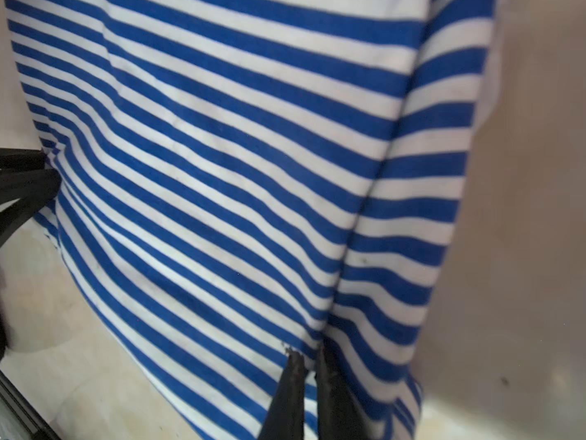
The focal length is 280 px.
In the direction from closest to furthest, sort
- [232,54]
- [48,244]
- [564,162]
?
[564,162] < [232,54] < [48,244]

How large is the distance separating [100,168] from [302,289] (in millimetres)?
114

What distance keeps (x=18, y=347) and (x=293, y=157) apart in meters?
0.438

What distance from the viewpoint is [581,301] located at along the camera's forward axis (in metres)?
0.064

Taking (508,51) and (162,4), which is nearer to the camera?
(508,51)

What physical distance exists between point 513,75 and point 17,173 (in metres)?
0.223

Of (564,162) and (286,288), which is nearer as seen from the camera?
(564,162)

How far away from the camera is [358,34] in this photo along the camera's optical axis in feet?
0.219

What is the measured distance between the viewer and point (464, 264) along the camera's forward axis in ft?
0.252

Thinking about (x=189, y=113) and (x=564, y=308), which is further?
(x=189, y=113)

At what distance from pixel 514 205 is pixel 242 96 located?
0.083 metres

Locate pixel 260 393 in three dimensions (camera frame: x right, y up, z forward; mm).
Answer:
(-14, -71, 126)

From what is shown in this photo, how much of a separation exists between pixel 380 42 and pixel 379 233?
0.047 m

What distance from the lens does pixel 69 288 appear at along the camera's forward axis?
23.1 cm

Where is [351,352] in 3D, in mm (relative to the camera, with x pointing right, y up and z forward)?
(19, -39, 88)

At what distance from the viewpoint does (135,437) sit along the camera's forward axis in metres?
0.224

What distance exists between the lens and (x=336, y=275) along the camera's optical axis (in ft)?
0.298

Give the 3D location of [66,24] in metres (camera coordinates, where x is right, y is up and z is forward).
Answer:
(-0.104, 0.084, 0.131)

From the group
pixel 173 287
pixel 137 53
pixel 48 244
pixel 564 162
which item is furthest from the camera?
pixel 48 244

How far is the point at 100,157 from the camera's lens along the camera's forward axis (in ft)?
0.452

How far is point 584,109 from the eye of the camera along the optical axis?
0.186 ft

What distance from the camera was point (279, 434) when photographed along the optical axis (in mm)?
63

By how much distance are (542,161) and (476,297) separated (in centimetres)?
3.8
